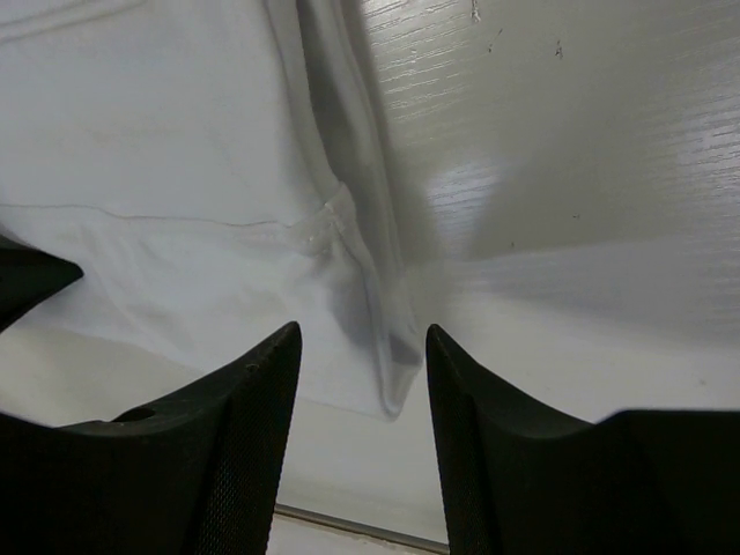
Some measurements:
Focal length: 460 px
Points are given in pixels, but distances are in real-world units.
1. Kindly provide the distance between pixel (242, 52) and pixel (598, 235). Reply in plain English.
Pixel (242, 52) and pixel (598, 235) sit about 11.7 cm from each other.
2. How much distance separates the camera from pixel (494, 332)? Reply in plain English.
Pixel (494, 332) is at a depth of 17.5 cm.
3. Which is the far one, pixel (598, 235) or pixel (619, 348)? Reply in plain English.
Comparing pixel (598, 235) with pixel (619, 348), the object at greater depth is pixel (619, 348).
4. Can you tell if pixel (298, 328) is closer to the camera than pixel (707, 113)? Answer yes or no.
No.
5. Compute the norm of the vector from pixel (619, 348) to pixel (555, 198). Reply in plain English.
The distance separating pixel (619, 348) and pixel (555, 198) is roughly 6.4 cm.
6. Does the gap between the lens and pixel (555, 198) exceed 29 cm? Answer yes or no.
No.
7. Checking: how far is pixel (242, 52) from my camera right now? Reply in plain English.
Looking through the camera, pixel (242, 52) is about 13.0 cm away.
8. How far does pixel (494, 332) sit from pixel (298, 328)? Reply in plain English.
The vector from pixel (298, 328) to pixel (494, 332) has a length of 7.7 cm.
